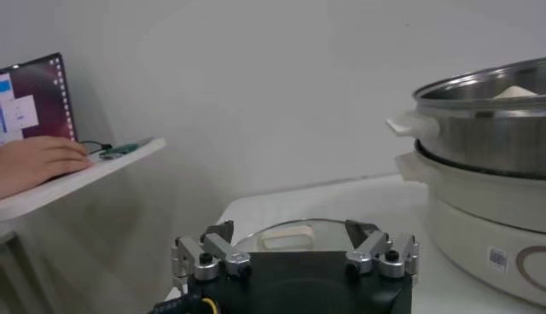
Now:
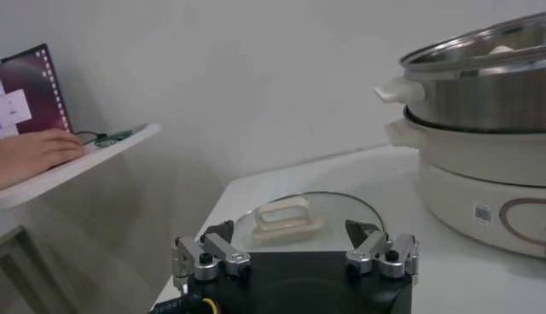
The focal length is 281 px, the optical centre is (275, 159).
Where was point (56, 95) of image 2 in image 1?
[65, 104]
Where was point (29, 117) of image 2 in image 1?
[36, 123]
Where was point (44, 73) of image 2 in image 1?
[55, 81]
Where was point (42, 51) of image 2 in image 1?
[56, 60]
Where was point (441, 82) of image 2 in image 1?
[456, 120]
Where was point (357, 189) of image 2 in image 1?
[362, 219]
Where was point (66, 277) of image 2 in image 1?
[53, 288]
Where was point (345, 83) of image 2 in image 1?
[353, 110]
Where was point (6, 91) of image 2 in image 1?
[15, 96]
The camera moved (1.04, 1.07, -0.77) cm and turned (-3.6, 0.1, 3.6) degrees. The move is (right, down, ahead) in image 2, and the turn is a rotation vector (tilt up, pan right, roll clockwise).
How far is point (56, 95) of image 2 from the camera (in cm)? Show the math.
Match in image 1: (65, 104)
Lens distortion: small
Without the rotation = (65, 104) rotated by (3.6, -0.1, -3.6) degrees = (58, 99)
Parallax in y = 99 − 95 = 4 px, too small to triangulate
Estimated depth ≈ 67.2 cm
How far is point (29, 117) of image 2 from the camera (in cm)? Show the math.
Match in image 1: (36, 123)
Lens distortion: small
Without the rotation = (36, 123) rotated by (3.6, -0.1, -3.6) degrees = (31, 120)
Parallax in y = 120 − 117 = 3 px, too small to triangulate
Estimated depth ≈ 69.7 cm
